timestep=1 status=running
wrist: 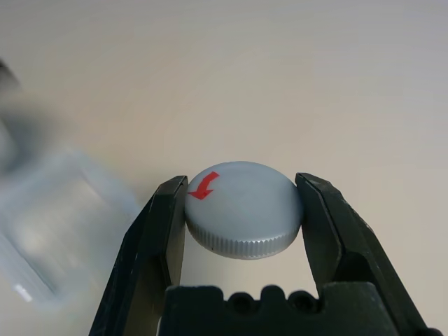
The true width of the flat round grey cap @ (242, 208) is 4.8cm.
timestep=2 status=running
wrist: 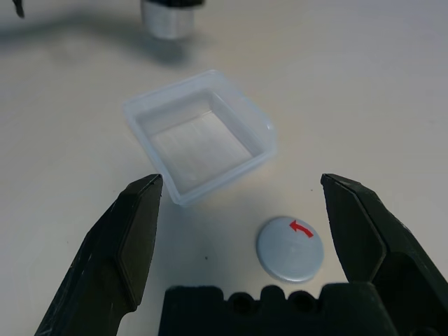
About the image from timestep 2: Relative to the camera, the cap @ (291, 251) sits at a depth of 21.8cm.
